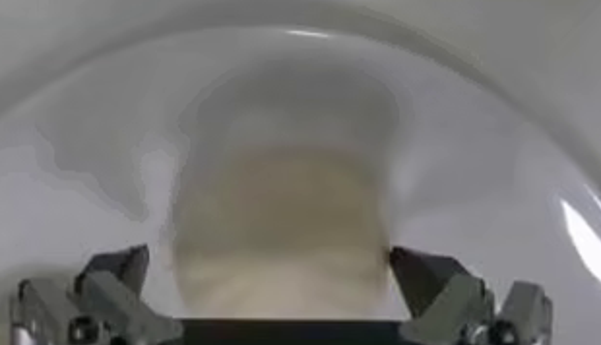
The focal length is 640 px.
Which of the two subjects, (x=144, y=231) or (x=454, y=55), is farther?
(x=454, y=55)

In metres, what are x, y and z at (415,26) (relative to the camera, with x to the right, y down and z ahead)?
(0.050, -0.064, 0.277)

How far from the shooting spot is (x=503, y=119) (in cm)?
25.4

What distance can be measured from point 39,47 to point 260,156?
10.4cm

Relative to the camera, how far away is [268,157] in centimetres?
25.2

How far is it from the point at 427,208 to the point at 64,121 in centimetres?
14.6

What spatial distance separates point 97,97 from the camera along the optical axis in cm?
23.6

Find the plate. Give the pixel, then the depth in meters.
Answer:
(524, 177), 0.259 meters

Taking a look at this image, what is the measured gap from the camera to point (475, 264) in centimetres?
26.3

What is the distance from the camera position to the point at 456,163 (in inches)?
10.15

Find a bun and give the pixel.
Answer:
(284, 216)

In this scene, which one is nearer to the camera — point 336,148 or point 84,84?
point 84,84

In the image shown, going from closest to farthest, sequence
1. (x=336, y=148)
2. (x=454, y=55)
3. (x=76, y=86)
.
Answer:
(x=76, y=86) < (x=336, y=148) < (x=454, y=55)

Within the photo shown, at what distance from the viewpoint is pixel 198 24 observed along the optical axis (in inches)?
10.39

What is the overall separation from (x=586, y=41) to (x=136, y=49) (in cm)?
19.6

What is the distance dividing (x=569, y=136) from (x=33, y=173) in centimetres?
22.1

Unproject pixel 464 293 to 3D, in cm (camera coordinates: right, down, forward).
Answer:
(4.5, 3.3, 18.6)

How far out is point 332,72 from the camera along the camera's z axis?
0.249 m

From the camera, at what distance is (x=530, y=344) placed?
6.36 inches
